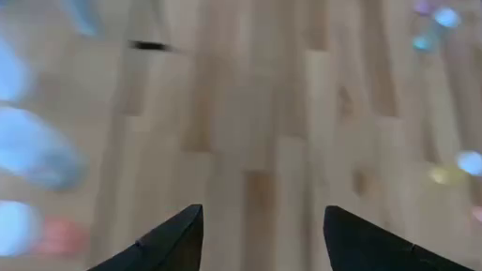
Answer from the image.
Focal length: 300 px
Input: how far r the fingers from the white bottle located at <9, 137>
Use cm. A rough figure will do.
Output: 18 centimetres
